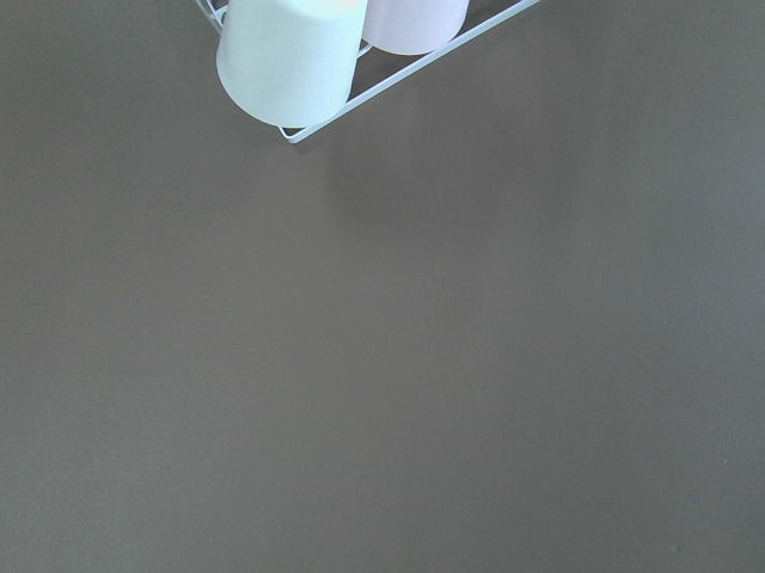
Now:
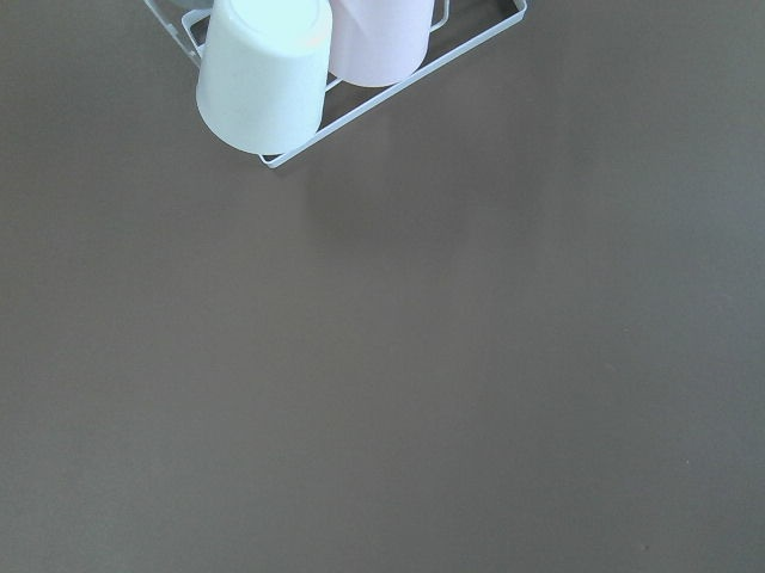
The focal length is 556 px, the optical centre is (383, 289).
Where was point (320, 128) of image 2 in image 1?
[349, 99]
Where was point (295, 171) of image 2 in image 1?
[318, 146]
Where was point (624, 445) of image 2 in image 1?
[660, 443]
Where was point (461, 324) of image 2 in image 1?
[492, 312]
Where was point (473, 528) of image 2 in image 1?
[499, 524]
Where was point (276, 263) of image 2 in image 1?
[297, 243]
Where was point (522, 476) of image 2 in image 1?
[552, 473]
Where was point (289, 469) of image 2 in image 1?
[308, 459]
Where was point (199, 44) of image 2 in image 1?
[217, 7]
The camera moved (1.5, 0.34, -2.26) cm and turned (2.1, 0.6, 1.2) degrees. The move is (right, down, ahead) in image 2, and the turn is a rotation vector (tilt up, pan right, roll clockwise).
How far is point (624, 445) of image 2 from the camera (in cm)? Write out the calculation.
Match in image 1: (660, 443)
Lens distortion: small
With the camera's turn undone = (660, 443) rotated by (-2.1, -0.6, -1.2) degrees = (659, 458)
Disparity in x = 659 − 624 = 35 px
Pixels from centre = 659 − 383 = 276 px
Depth = (focal length × move right − pixels from centre × move ahead) ÷ disparity = (556 × 1.5 − 276 × (-2.26)) ÷ 35 = (834 − (-623.76)) ÷ 35 = 1457.76 ÷ 35 = 41.7 cm
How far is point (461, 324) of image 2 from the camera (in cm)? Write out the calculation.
Match in image 1: (492, 312)
Lens distortion: small
With the camera's turn undone = (492, 312) rotated by (-2.1, -0.6, -1.2) degrees = (487, 330)
Disparity in x = 487 − 461 = 26 px
Pixels from centre = 487 − 383 = 104 px
Depth = (focal length × move right − pixels from centre × move ahead) ÷ disparity = (556 × 1.5 − 104 × (-2.26)) ÷ 26 = (834 − (-235.04)) ÷ 26 = 1069.04 ÷ 26 = 41.1 cm
